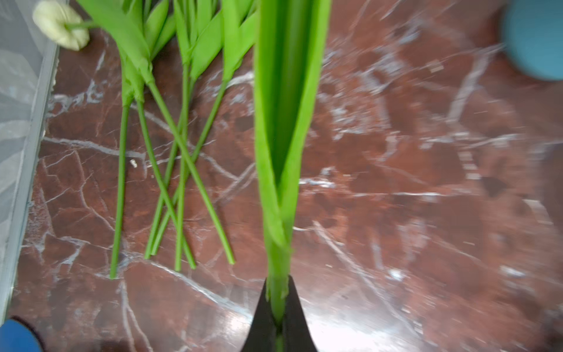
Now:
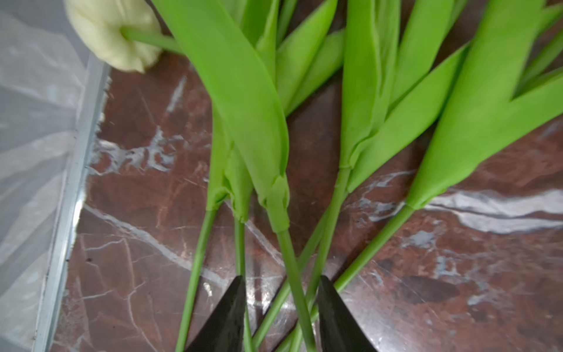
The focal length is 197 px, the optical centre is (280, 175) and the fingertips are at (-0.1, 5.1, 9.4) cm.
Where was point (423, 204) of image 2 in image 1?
[230, 80]
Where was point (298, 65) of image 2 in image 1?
[153, 26]
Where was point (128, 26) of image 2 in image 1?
[68, 23]
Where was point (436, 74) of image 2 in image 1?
[214, 19]
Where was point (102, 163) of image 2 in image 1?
[56, 108]
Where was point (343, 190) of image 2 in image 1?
[186, 75]
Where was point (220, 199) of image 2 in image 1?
[129, 100]
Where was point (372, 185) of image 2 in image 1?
[209, 79]
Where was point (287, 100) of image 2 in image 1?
[151, 43]
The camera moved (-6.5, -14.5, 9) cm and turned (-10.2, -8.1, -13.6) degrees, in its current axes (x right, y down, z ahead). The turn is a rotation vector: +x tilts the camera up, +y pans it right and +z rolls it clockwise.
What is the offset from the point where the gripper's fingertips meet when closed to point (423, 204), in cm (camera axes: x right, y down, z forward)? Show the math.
Same point in image 1: (230, 80)
Lens distortion: small, but non-square pixels can throw off triangulation
Estimated depth ≈ 8.9 cm
Right of the camera = (x − centre x) × depth ÷ focal length = (423 − 280) × 8.9 ÷ 197 = 6.5 cm
Down from the camera = (y − centre y) × depth ÷ focal length = (204 − 175) × 8.9 ÷ 197 = 1.3 cm
From the fingertips = (right, down, depth) − fingertips = (6.5, 1.3, 8.9) − (-0.1, 5.1, 9.4) = (6.6, -3.8, -0.5) cm
Would the fingertips close on that exact spot? no
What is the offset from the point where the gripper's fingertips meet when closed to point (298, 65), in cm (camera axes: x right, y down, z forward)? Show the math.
Same point in image 1: (153, 26)
Lens distortion: small, but non-square pixels can throw off triangulation
Estimated depth ≈ 8.3 cm
Right of the camera ≈ 0.7 cm
Down from the camera ≈ -4.3 cm
From the fingertips = (right, down, depth) − fingertips = (0.7, -4.3, 8.3) − (-0.1, 5.1, 9.4) = (0.8, -9.4, -1.1) cm
Would the fingertips close on that exact spot? no
